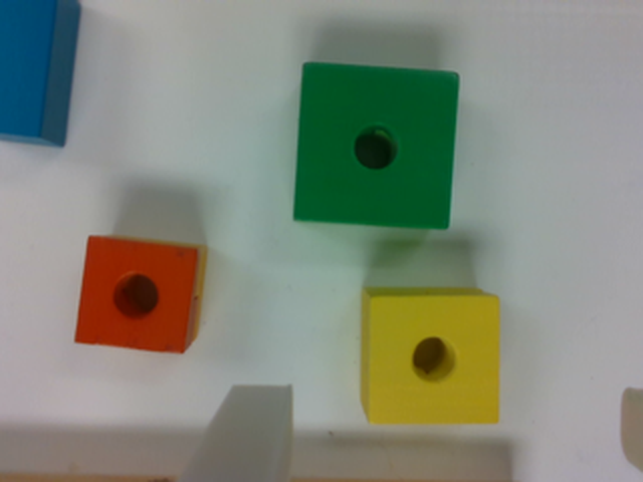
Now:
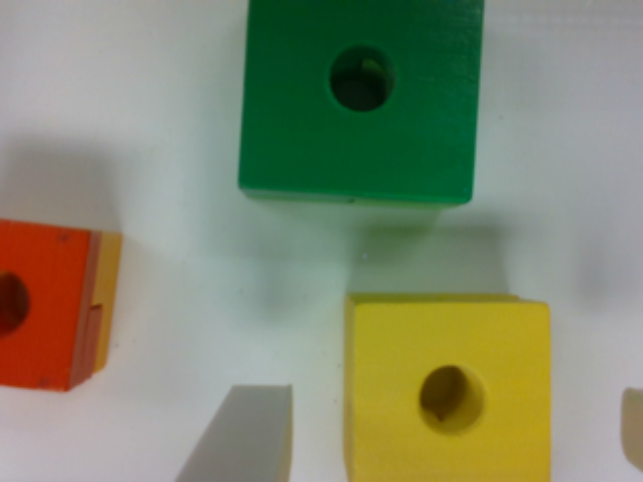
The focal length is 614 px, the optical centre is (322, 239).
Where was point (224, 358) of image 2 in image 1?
[278, 332]
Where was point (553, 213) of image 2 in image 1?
[509, 231]
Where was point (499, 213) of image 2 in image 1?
[470, 231]
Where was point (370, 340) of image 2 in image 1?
[380, 321]
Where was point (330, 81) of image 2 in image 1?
[354, 148]
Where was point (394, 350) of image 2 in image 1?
[396, 327]
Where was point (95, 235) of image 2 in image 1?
[198, 252]
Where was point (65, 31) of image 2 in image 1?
[166, 103]
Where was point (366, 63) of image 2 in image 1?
[378, 131]
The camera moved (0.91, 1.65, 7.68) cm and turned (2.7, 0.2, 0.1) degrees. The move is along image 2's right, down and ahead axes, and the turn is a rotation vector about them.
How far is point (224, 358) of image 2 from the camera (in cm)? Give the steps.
Match in image 1: (278, 332)
Lens distortion: small
Corrected for the turn = (278, 332) rotated by (-2.7, -0.2, -0.1) degrees = (276, 362)
Parallax in x = 276 - 224 = 52 px
Pixels from centre = 276 - 322 = -46 px
Depth = (focal length * move right - pixels from centre * move ahead) / parallax = (614 * 0.91 - (-46) * 7.68) / 52 = (558.74 - (-353.28)) / 52 = 912.02 / 52 = 17.5 cm
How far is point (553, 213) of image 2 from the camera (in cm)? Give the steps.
Match in image 1: (509, 231)
Lens distortion: small
Corrected for the turn = (509, 231) rotated by (-2.7, -0.2, -0.1) degrees = (507, 260)
Parallax in y = 260 - 213 = 47 px
Pixels from centre = 260 - 239 = 21 px
Depth = (focal length * move down - pixels from centre * move ahead) / parallax = (614 * 1.65 - 21 * 7.68) / 47 = (1013.1 - 161.28) / 47 = 851.82 / 47 = 18.1 cm
